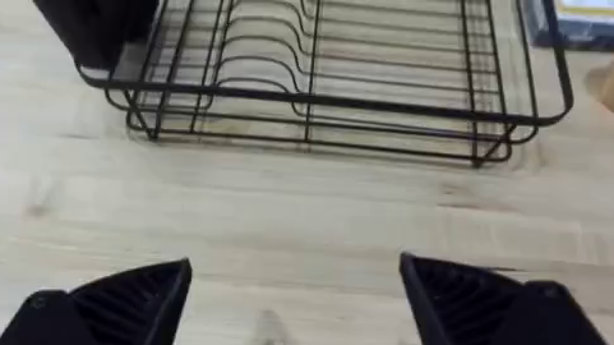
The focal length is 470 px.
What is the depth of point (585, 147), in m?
0.459
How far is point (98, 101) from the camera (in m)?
0.478
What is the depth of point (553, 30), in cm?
40.2
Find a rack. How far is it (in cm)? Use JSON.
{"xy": [398, 77], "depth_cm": 49.4}
